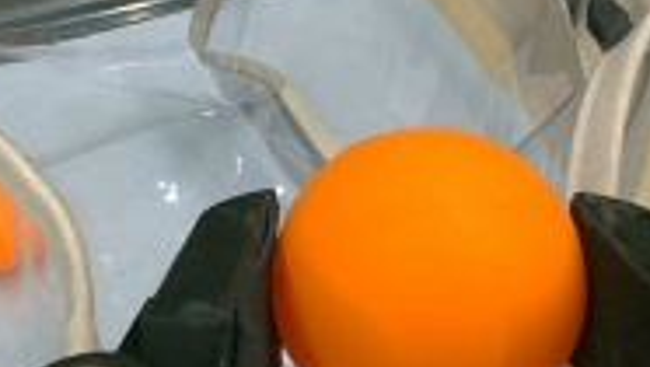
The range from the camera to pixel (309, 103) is 39.0 cm.
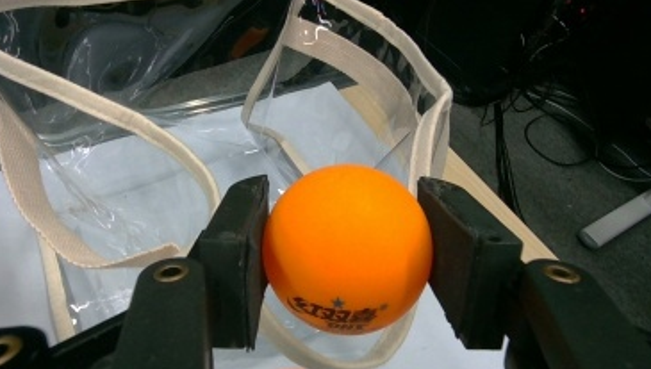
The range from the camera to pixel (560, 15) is 154.0 cm.
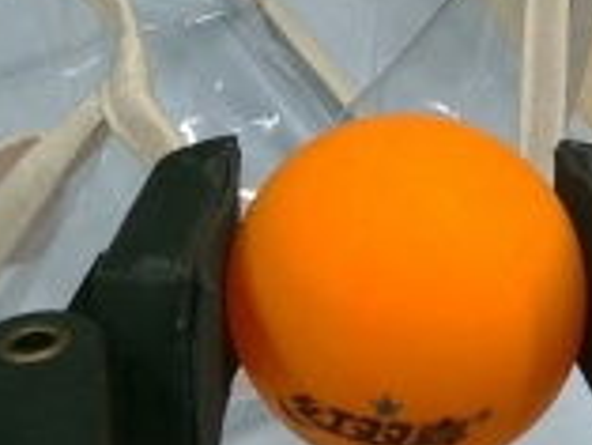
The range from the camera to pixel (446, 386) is 8.1 cm.
